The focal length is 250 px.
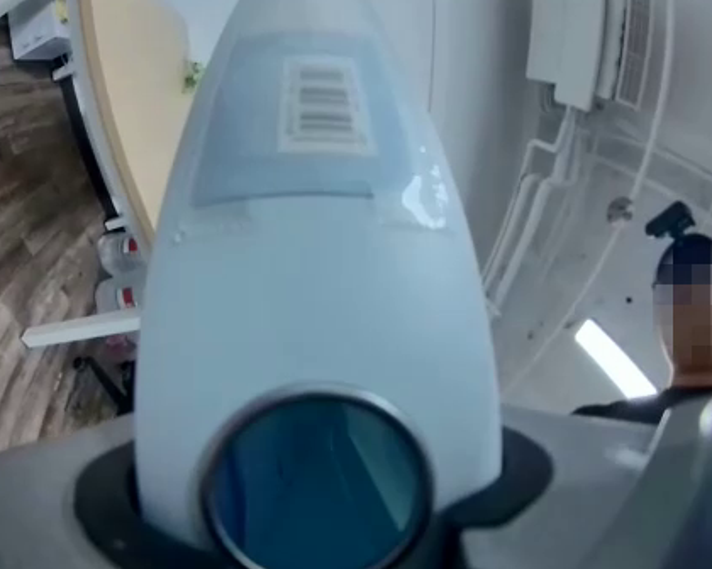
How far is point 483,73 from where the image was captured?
1505 mm

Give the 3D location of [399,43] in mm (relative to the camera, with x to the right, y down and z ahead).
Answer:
(323, -1445, 1202)

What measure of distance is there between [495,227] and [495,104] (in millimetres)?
1319

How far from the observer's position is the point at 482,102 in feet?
5.444

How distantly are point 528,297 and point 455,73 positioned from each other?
89.08 inches

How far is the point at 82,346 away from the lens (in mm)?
819

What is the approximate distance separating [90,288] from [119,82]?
1.264m

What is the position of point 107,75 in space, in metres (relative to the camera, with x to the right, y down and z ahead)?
(-0.448, -0.400, 0.252)

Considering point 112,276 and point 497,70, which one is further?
point 497,70

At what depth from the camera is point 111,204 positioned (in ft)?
3.804

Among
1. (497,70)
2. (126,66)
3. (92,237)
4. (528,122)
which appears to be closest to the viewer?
(126,66)

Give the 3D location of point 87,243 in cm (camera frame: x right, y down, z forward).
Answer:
(-150.3, -22.7, 96.1)

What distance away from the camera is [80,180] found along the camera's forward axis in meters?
0.895

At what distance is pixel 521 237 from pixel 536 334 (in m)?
1.755

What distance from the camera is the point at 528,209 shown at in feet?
6.020

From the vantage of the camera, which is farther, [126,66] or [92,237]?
[92,237]

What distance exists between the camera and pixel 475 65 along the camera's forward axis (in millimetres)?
1441

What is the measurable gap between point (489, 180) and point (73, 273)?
313.0 cm

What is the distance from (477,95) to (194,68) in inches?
74.28

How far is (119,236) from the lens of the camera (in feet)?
3.801

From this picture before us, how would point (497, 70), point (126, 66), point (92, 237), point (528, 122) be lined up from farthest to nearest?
1. point (528, 122)
2. point (497, 70)
3. point (92, 237)
4. point (126, 66)

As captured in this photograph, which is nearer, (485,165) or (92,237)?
(92,237)

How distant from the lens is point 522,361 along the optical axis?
3.152 meters
